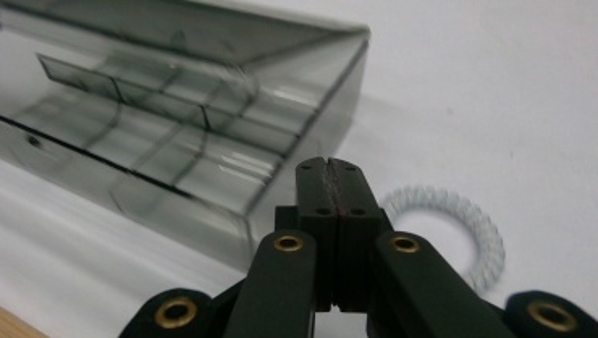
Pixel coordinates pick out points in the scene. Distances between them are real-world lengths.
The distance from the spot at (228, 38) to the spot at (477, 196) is 16.8 centimeters.
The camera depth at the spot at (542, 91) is 23.0 centimeters.
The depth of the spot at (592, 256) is 14.4 centimeters.
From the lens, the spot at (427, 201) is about 16.1 centimeters away.
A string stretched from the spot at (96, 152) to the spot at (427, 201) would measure 16.7 centimeters.
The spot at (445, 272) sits 6.3 centimeters from the camera.
